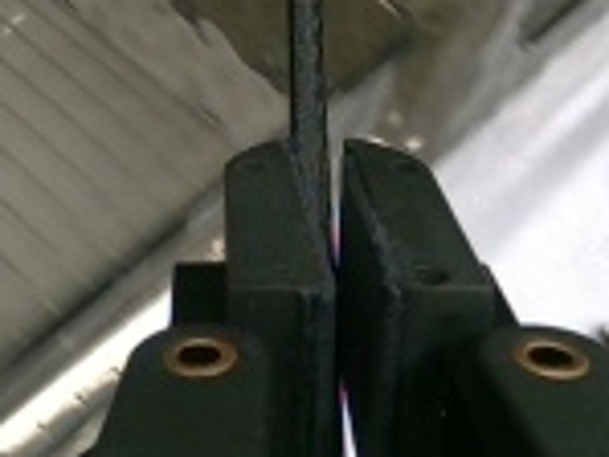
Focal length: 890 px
1. Looking at this photo, is pixel 378,83 or pixel 443,373 farther from where the picture was taken? Answer in JSON.
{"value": "pixel 378,83"}
2. depth check: pixel 100,108 vs pixel 423,438, which is farther
Answer in JSON.
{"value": "pixel 100,108"}
3. How far is pixel 398,201 from me, looking through this camera? (Unit: m) Answer in JSON.
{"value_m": 0.092}
4. Estimate how far from the lens pixel 496,348 is. (Unit: m) Answer in JSON.
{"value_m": 0.075}
5. Looking at this photo, what's the depth of pixel 472,381? (Unit: m) Answer in JSON.
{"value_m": 0.074}
